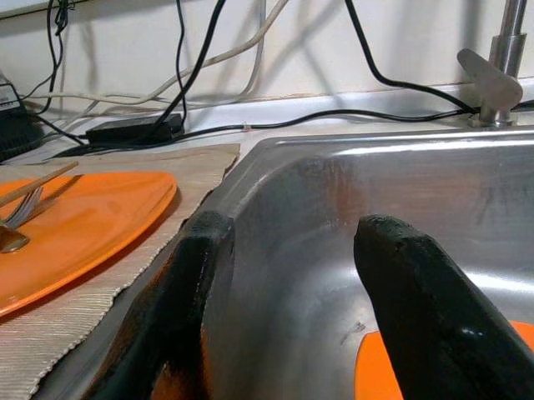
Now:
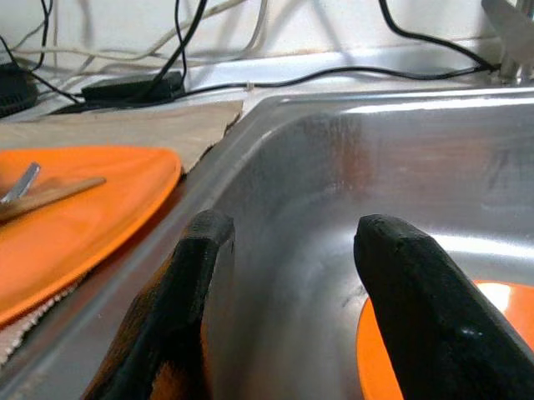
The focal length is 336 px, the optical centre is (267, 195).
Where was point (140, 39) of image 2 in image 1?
[143, 84]
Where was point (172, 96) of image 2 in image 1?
[172, 137]
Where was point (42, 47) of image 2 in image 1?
[50, 93]
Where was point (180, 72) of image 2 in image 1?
[180, 115]
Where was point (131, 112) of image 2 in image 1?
[133, 154]
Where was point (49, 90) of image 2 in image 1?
[54, 132]
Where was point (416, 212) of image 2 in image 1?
hidden
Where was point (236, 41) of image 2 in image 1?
[233, 86]
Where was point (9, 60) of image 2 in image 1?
[17, 104]
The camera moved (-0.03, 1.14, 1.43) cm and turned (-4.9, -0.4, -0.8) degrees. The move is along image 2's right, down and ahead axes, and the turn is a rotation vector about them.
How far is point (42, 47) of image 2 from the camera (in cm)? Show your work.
Match in image 1: (50, 93)
Lens distortion: small
With the camera's turn undone = (50, 93) rotated by (4.9, 0.4, 0.8) degrees = (48, 58)
Disparity in y = 58 - 47 = 11 px
Pixels from centre = 58 - 195 = -137 px
Depth = (focal length · move down - pixels from centre · move ahead) / disparity = (336 · 1.14 - (-137) · 1.43) / 11 = (383.04 - (-195.91)) / 11 = 578.95 / 11 = 52.6 cm
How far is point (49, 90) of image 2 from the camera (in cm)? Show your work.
Match in image 1: (54, 132)
Lens distortion: small
With the camera's turn undone = (54, 132) rotated by (4.9, 0.4, 0.8) degrees = (54, 99)
Disparity in y = 99 - 90 = 9 px, too small to triangulate
Depth ≈ 55.3 cm
